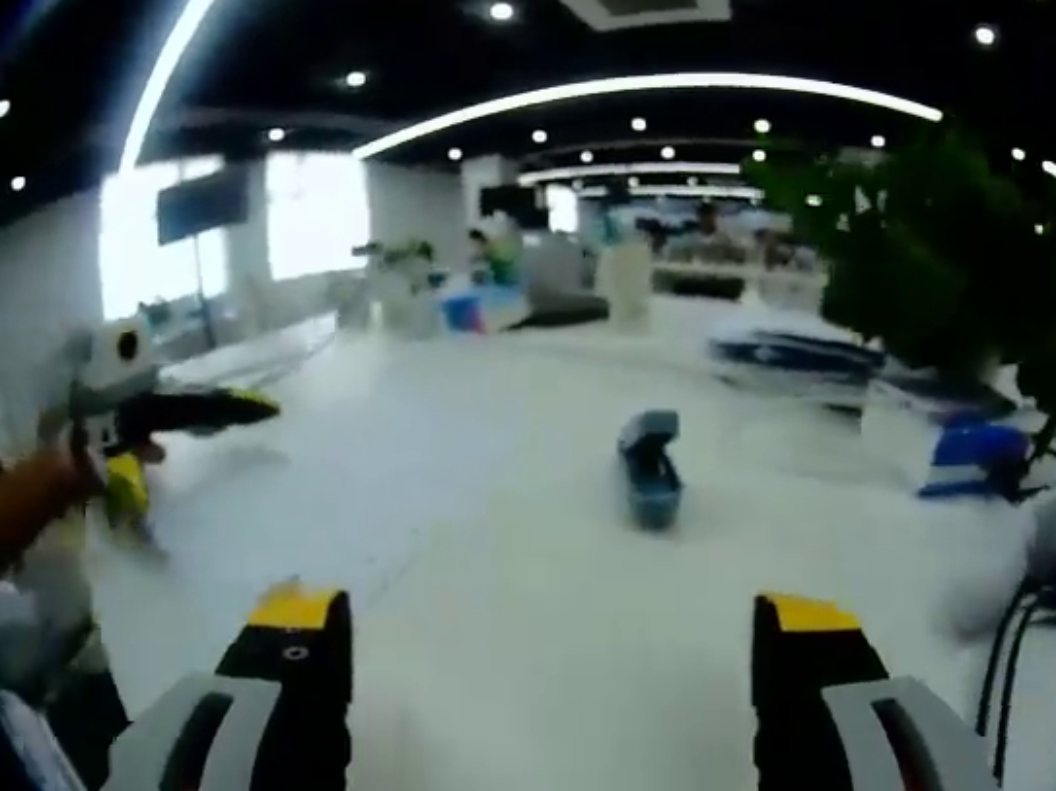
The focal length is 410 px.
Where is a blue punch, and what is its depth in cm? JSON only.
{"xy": [652, 479], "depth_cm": 20.5}
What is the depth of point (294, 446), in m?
0.296
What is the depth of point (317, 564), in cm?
17.2
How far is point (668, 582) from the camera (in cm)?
16.1
